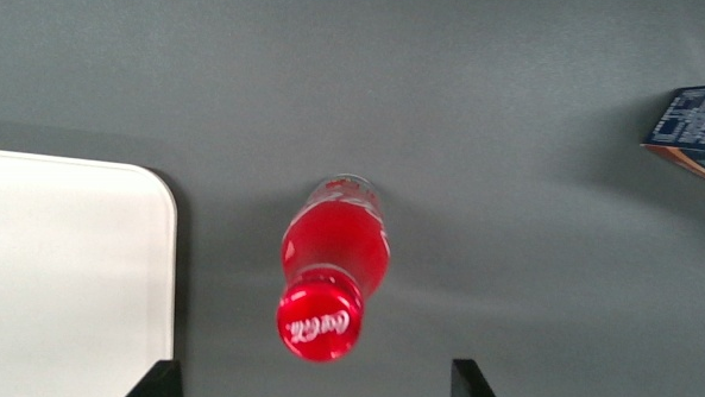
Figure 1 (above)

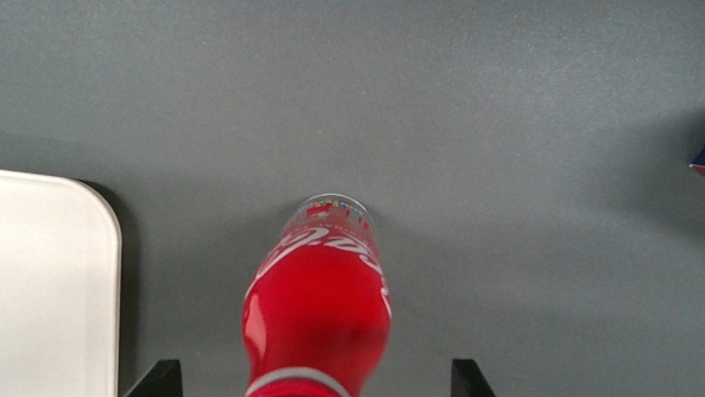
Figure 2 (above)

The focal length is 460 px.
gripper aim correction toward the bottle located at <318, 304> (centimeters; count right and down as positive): (+0.3, -2.9)
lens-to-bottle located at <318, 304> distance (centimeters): 13.1
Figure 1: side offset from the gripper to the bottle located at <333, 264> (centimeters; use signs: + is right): +0.7
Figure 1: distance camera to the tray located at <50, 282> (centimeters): 34.6
